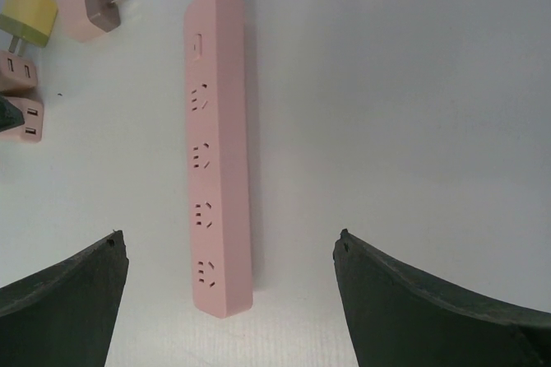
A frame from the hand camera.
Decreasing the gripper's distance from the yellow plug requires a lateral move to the left.
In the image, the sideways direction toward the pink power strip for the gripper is left.
